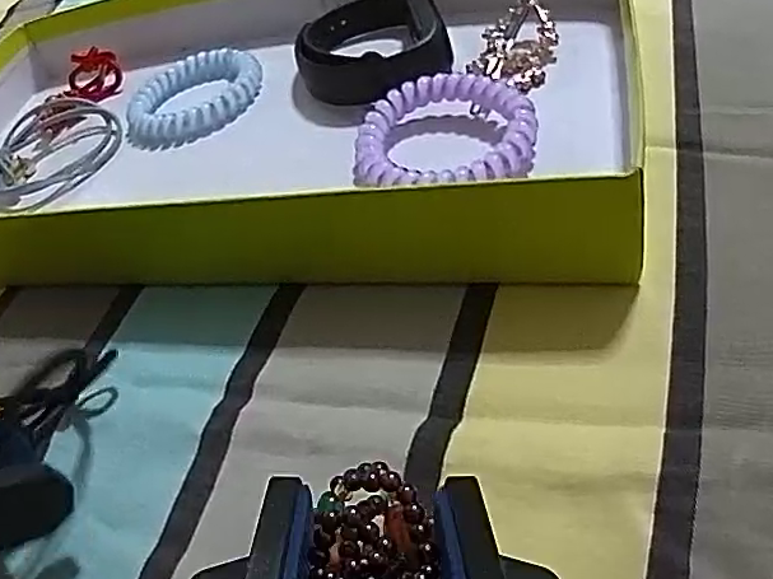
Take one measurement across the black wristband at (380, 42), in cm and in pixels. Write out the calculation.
Physical size ≈ 5.2 cm
Edge pixels: (302, 77), (441, 17)
Size in pixels = √((441 − 302)² + (77 − 17)²) = 151 px
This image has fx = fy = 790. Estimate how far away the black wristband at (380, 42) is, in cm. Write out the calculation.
Distance = focal length × physical size ÷ size in pixels = 790 × 5.2 ÷ 151 = 27.2 cm
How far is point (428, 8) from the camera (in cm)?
26.0
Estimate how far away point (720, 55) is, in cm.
23.6
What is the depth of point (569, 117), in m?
0.231
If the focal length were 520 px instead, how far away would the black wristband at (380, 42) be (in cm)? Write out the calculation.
Distance = focal length × physical size ÷ size in pixels = 520 × 5.2 ÷ 151 = 17.9 cm
